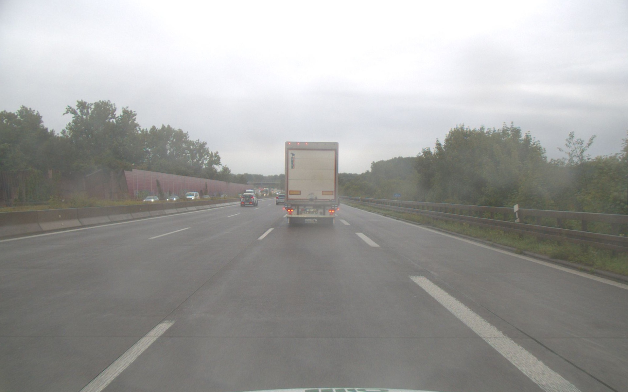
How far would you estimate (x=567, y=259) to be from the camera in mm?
12598

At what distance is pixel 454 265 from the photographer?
38.4 ft

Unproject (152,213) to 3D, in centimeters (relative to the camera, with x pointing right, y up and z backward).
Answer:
(-1082, -127, -3435)

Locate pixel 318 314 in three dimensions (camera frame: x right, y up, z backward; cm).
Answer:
(-1, -151, -687)

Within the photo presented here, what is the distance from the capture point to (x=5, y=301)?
7.39m

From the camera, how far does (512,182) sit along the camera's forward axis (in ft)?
97.0

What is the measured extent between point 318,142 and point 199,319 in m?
18.6

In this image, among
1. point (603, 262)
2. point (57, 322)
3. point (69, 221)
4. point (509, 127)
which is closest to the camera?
point (57, 322)

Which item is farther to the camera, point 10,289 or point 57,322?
point 10,289

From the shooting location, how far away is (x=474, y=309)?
713cm

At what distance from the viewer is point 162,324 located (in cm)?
622

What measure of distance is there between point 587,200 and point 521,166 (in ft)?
40.8

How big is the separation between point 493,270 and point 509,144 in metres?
27.4

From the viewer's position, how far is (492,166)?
3207 cm

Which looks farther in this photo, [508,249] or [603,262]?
[508,249]

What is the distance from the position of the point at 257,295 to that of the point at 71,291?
9.52ft

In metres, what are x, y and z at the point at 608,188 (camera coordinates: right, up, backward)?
(10.96, 0.16, -19.98)

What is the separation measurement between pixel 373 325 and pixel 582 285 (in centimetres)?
498

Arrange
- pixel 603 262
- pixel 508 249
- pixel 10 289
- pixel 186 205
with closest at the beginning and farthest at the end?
pixel 10 289, pixel 603 262, pixel 508 249, pixel 186 205

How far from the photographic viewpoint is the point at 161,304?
7343mm

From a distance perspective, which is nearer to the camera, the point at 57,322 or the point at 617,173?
the point at 57,322

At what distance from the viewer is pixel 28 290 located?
8.21 m

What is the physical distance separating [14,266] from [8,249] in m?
3.61
